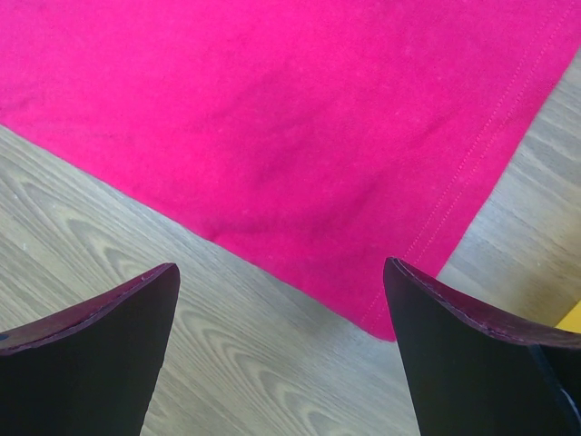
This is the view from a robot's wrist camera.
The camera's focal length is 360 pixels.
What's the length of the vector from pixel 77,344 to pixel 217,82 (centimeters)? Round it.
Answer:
roughly 18 centimeters
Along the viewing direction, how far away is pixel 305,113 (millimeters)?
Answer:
Depth: 212 millimeters.
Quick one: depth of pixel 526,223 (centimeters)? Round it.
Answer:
About 20 centimeters from the camera.
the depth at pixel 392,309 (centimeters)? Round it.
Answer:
That's 14 centimeters.
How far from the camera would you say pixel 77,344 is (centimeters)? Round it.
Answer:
About 8 centimeters from the camera.
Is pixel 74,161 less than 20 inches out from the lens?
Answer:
yes
